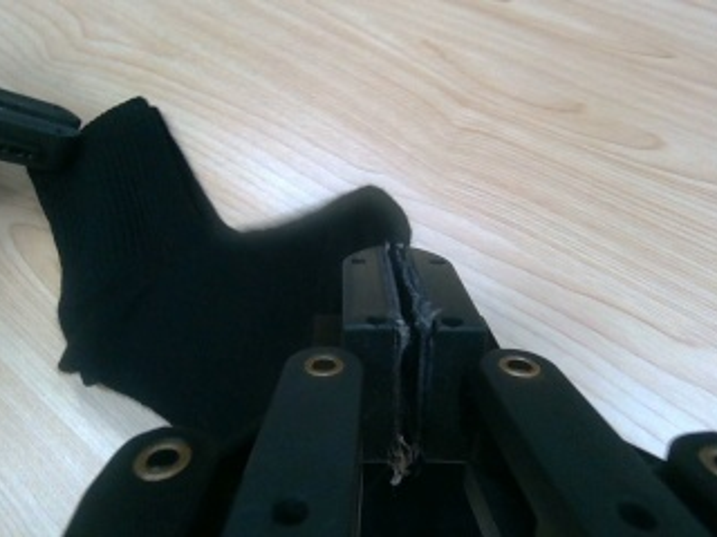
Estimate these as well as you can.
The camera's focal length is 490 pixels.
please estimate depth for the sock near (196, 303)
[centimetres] 21.5
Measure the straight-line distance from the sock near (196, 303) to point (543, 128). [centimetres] 19.4
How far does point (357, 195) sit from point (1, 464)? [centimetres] 19.0
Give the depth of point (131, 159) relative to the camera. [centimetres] 24.8
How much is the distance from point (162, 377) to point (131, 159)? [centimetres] 11.7
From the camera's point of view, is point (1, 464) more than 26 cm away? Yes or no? No.
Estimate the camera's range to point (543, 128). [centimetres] 25.5
